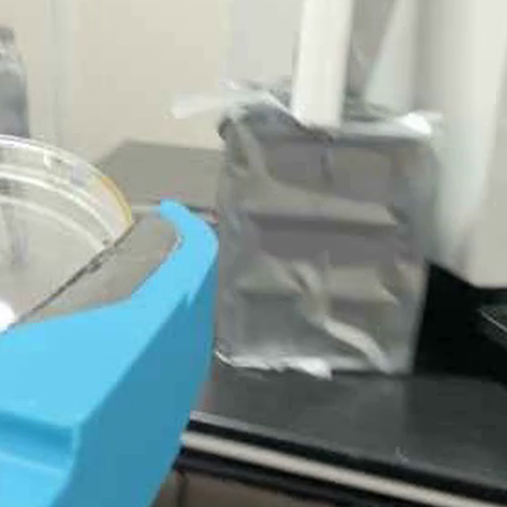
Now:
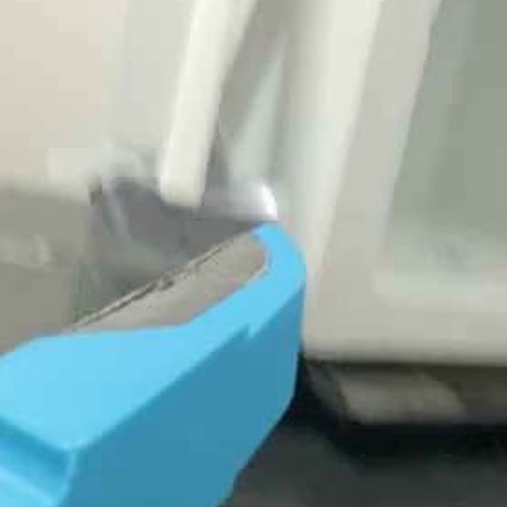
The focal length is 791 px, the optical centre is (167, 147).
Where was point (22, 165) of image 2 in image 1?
[143, 121]
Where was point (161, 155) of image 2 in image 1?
[292, 83]
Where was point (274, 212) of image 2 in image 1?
[427, 138]
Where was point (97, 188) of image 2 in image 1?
[225, 120]
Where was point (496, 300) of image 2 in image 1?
out of view
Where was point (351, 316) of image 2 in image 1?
out of view
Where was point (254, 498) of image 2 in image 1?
[430, 444]
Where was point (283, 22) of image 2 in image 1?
out of view
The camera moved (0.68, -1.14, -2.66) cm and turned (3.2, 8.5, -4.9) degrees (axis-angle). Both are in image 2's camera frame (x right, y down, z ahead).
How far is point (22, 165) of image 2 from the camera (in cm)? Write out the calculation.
Same point in image 1: (143, 121)
Lens distortion: small
Corrected for the turn = (143, 121) rotated by (-3.2, -8.5, 4.9) degrees = (25, 158)
Parallax in y = 158 - 165 = -7 px, too small to triangulate
Depth by eye ≈ 121.8 cm
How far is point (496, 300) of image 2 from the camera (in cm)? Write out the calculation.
Same point in image 1: out of view, so can't triangulate
Depth by eye ≈ 44.0 cm
